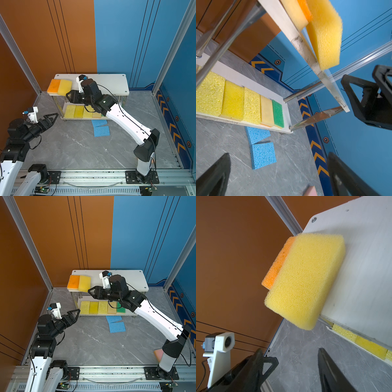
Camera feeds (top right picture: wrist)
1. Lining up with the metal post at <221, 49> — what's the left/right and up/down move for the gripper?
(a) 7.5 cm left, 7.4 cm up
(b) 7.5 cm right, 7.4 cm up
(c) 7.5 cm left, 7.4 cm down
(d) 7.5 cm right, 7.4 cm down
(a) 7.5 cm left, 7.4 cm up
